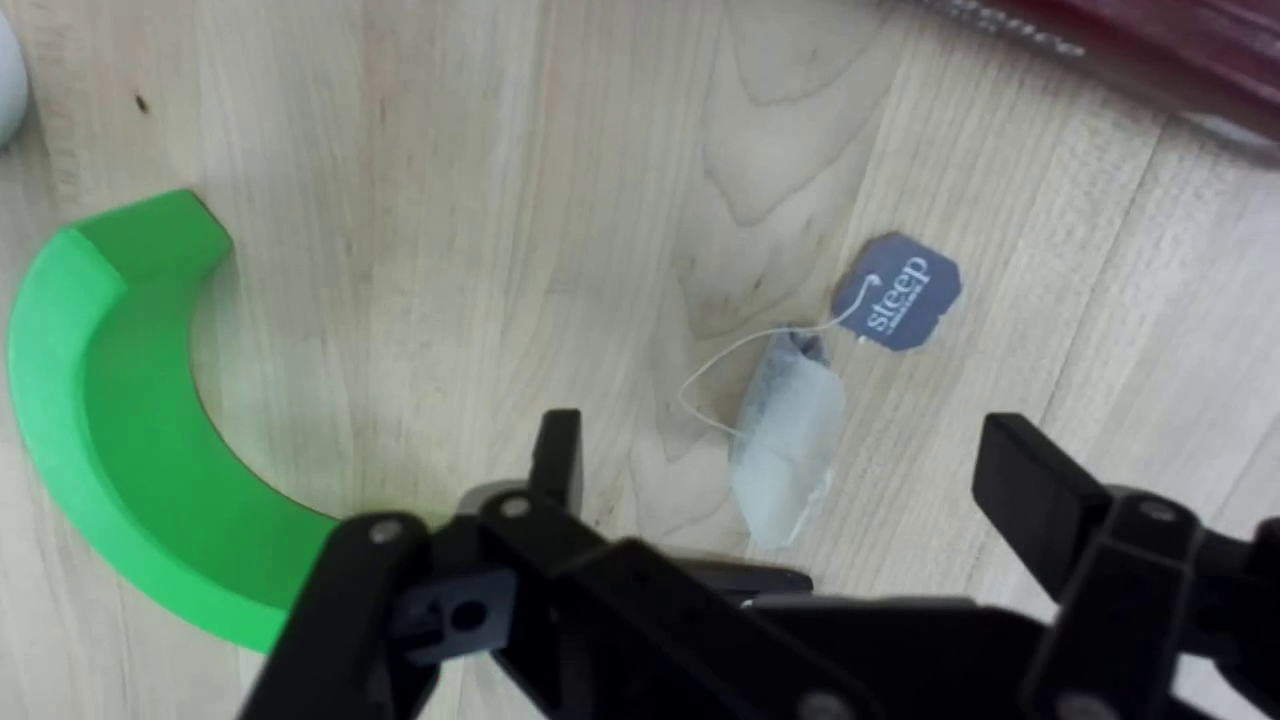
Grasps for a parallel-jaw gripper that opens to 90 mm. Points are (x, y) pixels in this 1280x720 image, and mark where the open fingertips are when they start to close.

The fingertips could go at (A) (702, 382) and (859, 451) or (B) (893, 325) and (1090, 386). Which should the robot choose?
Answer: A

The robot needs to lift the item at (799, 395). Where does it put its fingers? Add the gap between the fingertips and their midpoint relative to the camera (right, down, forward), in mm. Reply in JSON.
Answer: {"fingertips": [[711, 393], [857, 440]], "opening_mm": 41, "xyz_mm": [37, 15, 196]}

